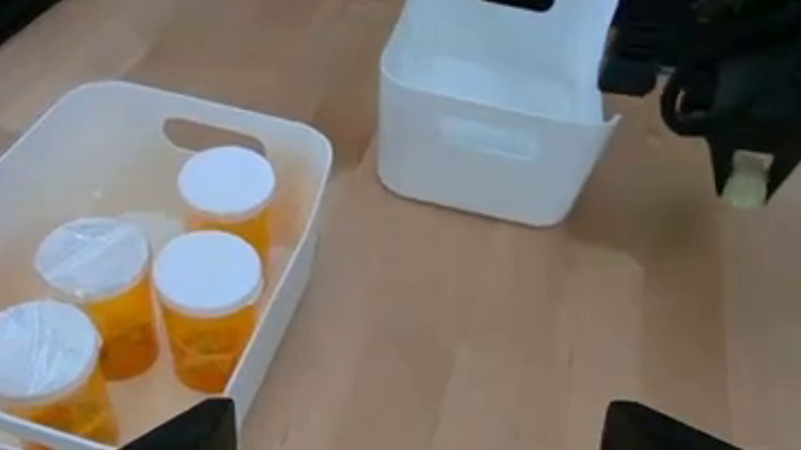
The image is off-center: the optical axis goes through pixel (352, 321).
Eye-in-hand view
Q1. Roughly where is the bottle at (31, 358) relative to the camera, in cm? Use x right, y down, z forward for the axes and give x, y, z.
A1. -11.7, 1.4, 25.7

